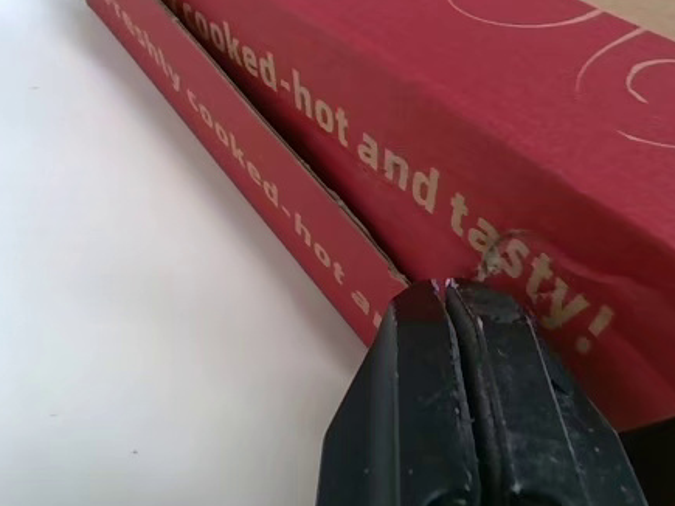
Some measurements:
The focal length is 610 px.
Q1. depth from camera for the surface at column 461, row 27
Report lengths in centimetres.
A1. ~10.3 centimetres

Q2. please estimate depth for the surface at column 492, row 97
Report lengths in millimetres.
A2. ~88 millimetres

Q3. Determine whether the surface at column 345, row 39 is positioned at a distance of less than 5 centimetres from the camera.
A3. Nope

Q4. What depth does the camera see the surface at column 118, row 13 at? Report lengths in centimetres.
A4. ~17.9 centimetres

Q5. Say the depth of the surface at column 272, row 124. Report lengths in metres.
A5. ~0.136 metres

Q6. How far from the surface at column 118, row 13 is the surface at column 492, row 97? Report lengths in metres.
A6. ~0.132 metres

